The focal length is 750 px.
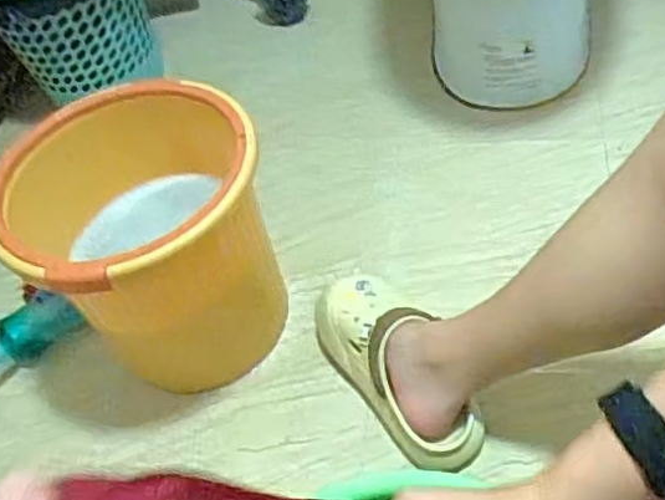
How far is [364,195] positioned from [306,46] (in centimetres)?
45.6

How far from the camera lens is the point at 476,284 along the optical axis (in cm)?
92.5

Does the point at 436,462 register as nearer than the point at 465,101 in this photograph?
Yes

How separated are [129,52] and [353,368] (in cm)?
63.9

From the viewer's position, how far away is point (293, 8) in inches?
51.80

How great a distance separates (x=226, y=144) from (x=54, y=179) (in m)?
0.20

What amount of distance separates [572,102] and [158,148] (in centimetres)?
59.1

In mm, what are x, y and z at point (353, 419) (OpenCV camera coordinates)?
(24, 185, 830)

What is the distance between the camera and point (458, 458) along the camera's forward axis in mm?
760

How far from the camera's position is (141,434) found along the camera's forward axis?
870mm

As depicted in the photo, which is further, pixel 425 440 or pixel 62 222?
pixel 62 222

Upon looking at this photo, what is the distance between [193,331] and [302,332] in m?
0.15

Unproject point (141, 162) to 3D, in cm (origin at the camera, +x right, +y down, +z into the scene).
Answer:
(-22.1, -10.2, 89.9)

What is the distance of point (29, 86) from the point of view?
116.5 centimetres

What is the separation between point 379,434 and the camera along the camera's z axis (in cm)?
81.5

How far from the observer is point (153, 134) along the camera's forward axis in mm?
864

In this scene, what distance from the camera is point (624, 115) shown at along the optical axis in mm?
1057

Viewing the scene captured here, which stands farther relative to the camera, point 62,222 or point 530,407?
point 62,222

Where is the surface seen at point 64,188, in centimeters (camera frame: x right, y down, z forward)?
(-31.0, -7.2, 90.9)

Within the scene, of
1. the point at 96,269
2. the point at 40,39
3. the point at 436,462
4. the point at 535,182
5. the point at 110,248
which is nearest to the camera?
the point at 96,269

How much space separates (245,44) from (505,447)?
2.916 ft

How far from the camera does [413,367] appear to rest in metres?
0.74

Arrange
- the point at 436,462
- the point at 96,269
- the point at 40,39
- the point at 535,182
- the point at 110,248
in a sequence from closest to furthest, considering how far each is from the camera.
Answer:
the point at 96,269 → the point at 436,462 → the point at 110,248 → the point at 535,182 → the point at 40,39
